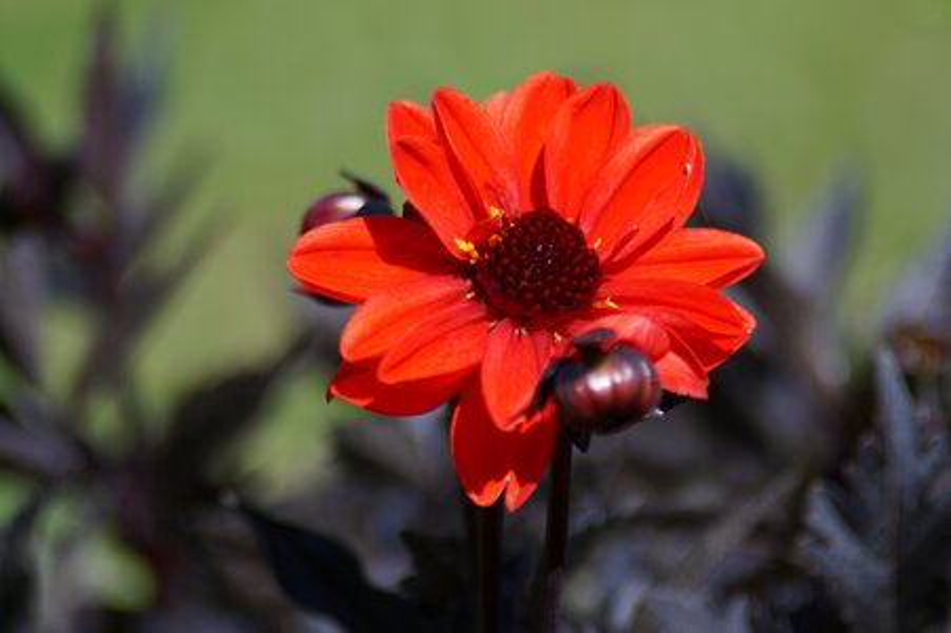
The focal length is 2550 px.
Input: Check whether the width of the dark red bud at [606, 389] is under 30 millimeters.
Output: Yes
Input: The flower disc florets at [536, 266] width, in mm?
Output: 23 millimeters
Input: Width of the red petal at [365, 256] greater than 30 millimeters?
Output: No
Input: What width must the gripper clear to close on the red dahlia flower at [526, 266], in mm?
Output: 73 millimeters
